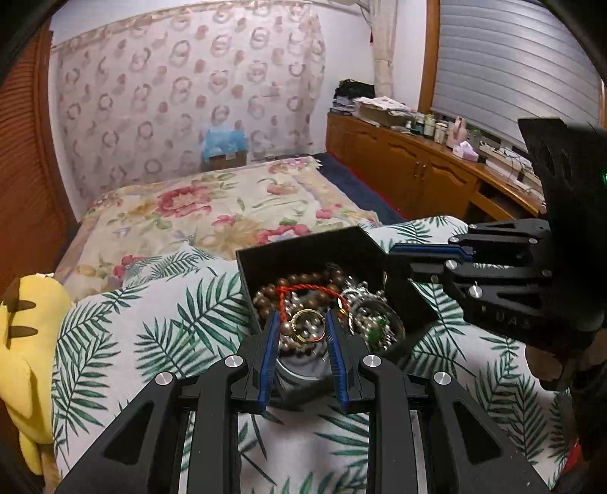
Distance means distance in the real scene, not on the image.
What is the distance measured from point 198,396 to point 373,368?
0.06 metres

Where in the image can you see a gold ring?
(308,312)

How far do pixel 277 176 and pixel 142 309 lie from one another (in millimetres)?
1069

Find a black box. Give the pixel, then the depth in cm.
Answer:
[304,251], 22.4 cm

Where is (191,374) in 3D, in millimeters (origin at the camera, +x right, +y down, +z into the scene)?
(-96, 98, 165)

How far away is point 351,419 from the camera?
0.15 metres

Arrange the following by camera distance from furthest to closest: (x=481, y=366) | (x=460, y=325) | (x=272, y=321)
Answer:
(x=460, y=325)
(x=481, y=366)
(x=272, y=321)

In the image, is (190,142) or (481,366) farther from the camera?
(190,142)

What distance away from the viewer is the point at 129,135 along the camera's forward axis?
1.25 metres

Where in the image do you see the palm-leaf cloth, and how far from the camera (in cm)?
(163, 315), 20.2 cm

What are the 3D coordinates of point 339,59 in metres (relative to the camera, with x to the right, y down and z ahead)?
(0.336, -1.849, 1.565)

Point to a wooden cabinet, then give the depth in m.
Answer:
(417, 179), 1.325 m

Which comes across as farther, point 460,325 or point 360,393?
point 460,325

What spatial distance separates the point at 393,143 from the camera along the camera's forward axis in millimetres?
1407

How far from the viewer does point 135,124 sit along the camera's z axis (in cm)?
123.1

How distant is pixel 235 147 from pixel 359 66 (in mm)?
1446

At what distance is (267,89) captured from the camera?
5.114 ft

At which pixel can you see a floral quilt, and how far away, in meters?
(213, 205), 0.919 meters

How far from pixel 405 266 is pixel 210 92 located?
1.99m

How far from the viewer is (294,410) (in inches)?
6.01

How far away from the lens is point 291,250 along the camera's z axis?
0.22 m

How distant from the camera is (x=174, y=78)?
3.828 ft
